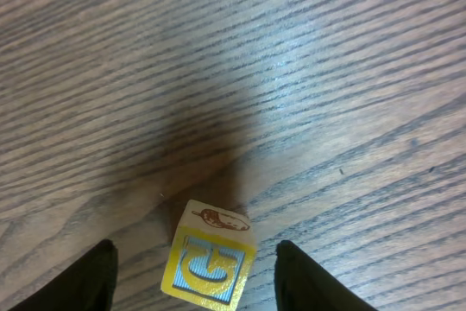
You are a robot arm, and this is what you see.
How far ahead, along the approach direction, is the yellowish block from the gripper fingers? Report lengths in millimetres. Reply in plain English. 6mm.
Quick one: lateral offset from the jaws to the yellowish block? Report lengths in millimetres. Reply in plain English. Roughly 8mm to the right.
